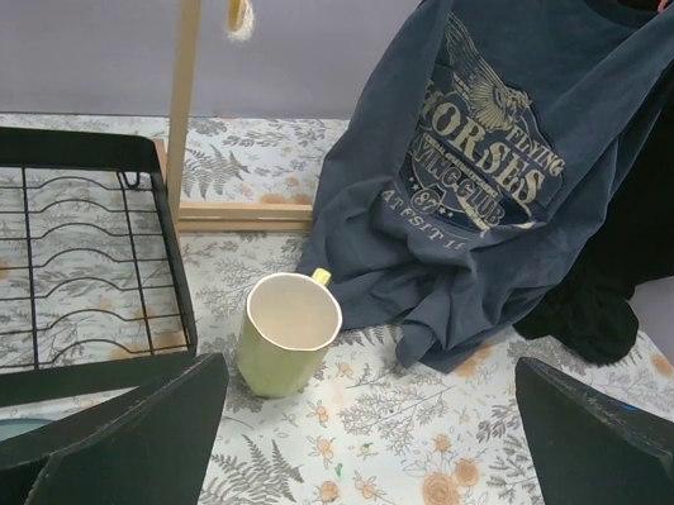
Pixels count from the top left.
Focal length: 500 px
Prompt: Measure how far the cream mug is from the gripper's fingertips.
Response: It measures 0.318m.

